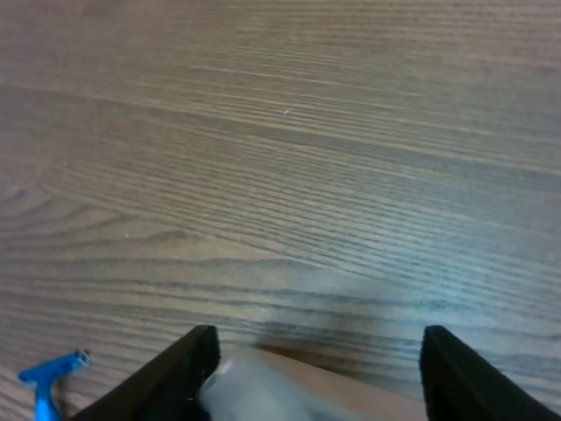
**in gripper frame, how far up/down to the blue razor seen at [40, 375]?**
down: 12.1 cm

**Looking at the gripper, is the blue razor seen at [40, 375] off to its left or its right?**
left

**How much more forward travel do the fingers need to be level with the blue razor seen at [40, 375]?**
9.7 cm

